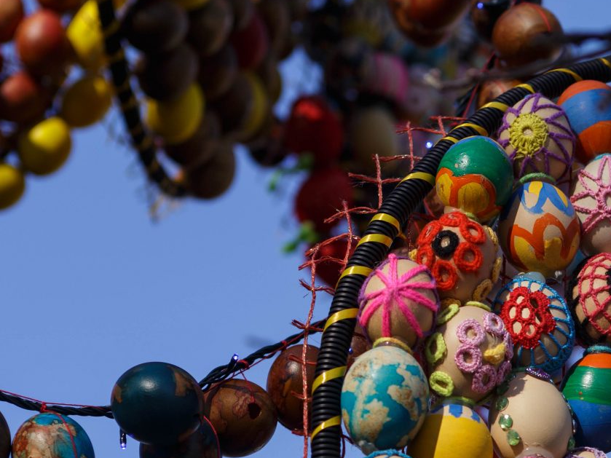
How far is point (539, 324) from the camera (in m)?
3.736
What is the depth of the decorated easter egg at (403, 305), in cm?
360.9
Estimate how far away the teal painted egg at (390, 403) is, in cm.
349.2
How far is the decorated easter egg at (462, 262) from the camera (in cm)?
370.7
